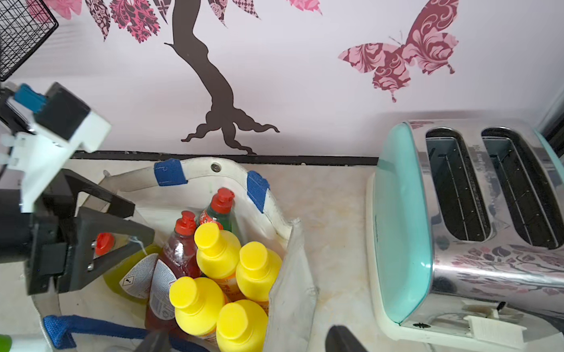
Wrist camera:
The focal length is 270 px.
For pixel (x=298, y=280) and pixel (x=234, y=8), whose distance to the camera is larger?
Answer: Pixel (x=234, y=8)
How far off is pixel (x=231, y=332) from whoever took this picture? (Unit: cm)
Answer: 21.7 cm
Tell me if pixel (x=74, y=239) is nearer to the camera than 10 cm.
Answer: No
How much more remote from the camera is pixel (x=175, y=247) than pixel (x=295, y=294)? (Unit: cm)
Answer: 13.4 cm
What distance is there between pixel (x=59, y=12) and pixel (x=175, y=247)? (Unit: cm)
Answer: 45.7 cm
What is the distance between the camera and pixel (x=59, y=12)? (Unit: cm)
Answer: 45.5 cm
